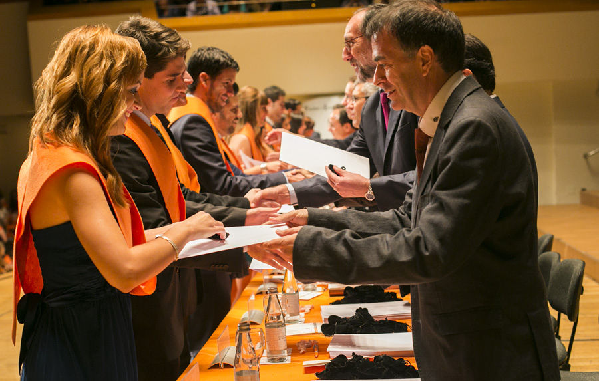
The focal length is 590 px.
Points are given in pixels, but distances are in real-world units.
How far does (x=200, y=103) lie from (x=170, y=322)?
1.74 metres

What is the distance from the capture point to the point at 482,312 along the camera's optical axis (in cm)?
131

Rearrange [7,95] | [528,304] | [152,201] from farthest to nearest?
[7,95] → [152,201] → [528,304]

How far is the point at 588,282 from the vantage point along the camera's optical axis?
19.5 ft

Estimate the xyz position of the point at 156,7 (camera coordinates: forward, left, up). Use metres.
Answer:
(10.09, 2.44, 3.12)

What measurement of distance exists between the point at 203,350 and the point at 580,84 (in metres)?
10.7

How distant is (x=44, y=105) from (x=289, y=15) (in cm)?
879

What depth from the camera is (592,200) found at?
10250mm

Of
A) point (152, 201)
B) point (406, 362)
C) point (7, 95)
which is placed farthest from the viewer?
point (7, 95)

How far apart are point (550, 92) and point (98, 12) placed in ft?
27.1

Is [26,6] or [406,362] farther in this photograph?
[26,6]

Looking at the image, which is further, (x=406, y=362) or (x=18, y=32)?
(x=18, y=32)

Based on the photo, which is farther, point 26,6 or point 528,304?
point 26,6

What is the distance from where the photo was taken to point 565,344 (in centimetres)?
427

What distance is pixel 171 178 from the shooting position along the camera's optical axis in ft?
7.52

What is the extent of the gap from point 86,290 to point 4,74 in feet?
32.2

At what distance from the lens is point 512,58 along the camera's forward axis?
398 inches

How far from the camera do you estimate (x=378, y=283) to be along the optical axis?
1.35m

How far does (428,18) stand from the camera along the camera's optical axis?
1.42 m

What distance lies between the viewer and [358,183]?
271cm

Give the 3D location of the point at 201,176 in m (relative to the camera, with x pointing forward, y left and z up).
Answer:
(3.59, 0.59, 0.08)

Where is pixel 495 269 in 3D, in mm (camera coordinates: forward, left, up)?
(1323, -438, -177)

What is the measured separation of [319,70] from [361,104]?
21.8ft
